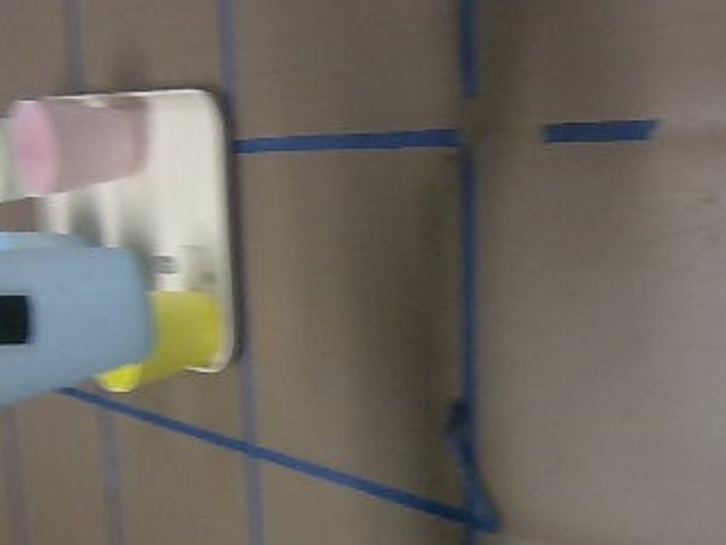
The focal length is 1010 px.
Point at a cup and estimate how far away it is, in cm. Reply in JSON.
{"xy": [68, 145], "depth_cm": 78.9}
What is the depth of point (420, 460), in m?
0.673
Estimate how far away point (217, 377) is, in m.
0.831
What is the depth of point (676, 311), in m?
0.513
